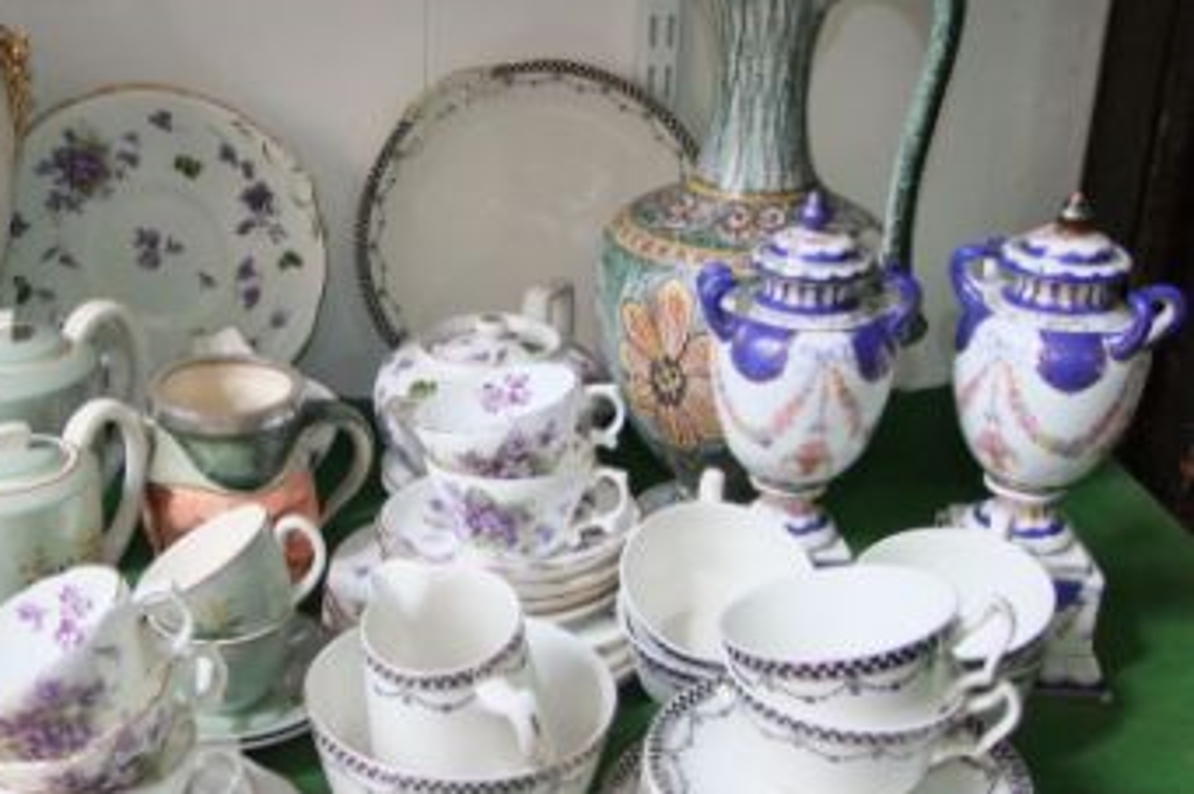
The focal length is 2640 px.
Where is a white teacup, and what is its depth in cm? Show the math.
Position in the image: (859, 645)
Edge pixels: (723, 641), (1006, 645)
Span in pixels = sqrt((1006 - 723)^2 + (645 - 641)^2) = 283 px
Real span ≈ 10.7 cm
Depth = focal length * real span / span in pixels = 2640 * 10.7 / 283 = 99.8 cm
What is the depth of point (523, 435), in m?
1.104
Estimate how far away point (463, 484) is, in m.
1.107
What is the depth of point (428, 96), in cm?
134.8
